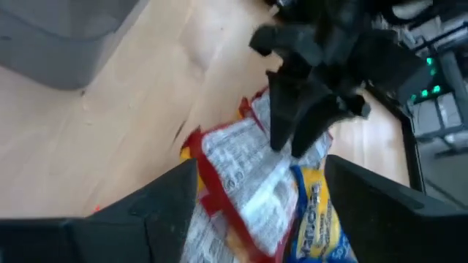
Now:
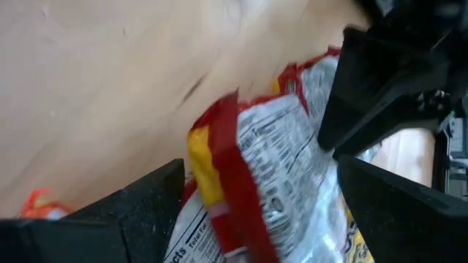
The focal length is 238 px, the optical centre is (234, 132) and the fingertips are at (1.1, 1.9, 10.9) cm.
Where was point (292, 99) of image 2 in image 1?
[247, 121]
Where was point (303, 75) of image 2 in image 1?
[253, 104]
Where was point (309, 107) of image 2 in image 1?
[263, 123]
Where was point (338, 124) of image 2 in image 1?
[281, 132]
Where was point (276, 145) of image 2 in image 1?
[230, 152]
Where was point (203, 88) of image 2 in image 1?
[186, 126]
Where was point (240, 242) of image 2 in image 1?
[218, 207]
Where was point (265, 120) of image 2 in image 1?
[222, 138]
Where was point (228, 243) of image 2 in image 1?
[211, 210]
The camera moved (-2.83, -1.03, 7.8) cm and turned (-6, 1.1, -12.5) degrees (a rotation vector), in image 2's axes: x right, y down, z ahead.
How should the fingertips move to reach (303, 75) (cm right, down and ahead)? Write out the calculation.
Same point in image 1: (253, 104)
Lens distortion: small
Corrected for the turn = (253, 104) rotated by (6, -1.1, 12.5) degrees = (257, 83)
Shift in x = 257 − 303 = -46 px
Pixels from centre = 257 − 234 = 23 px
Depth = (focal length × move right − pixels from centre × move ahead) ÷ shift = (238 × (-2.83) − 23 × 7.8) ÷ (-46) = (-673.54 − 179.4) ÷ (-46) = -852.94 ÷ (-46) = 18.5 cm
Right of the camera = (x − centre x) × depth ÷ focal length = (303 − 234) × 18.5 ÷ 238 = 5.4 cm
Down from the camera = (y − centre y) × depth ÷ focal length = (75 − 132) × 18.5 ÷ 238 = -4.4 cm
Offset = (right, down, depth) − fingertips = (5.4, -4.4, 18.5) − (1.1, 1.9, 10.9) = (4.3, -6.3, 7.6) cm
Would closing now pinch that exact spot? no
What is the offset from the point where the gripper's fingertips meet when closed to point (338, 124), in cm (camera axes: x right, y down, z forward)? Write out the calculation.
Same point in image 1: (281, 132)
Lens distortion: small
Corrected for the turn = (281, 132) rotated by (6, -1.1, 12.5) degrees = (278, 117)
Shift in x = 278 − 338 = -60 px
Pixels from centre = 278 − 234 = 44 px
Depth = (focal length × move right − pixels from centre × move ahead) ÷ shift = (238 × (-2.83) − 44 × 7.8) ÷ (-60) = (-673.54 − 343.2) ÷ (-60) = -1016.74 ÷ (-60) = 16.9 cm
Right of the camera = (x − centre x) × depth ÷ focal length = (338 − 234) × 16.9 ÷ 238 = 7.4 cm
Down from the camera = (y − centre y) × depth ÷ focal length = (124 − 132) × 16.9 ÷ 238 = -0.6 cm
Offset = (right, down, depth) − fingertips = (7.4, -0.6, 16.9) − (1.1, 1.9, 10.9) = (6.3, -2.5, 6.0) cm
Would closing now pinch that exact spot? no
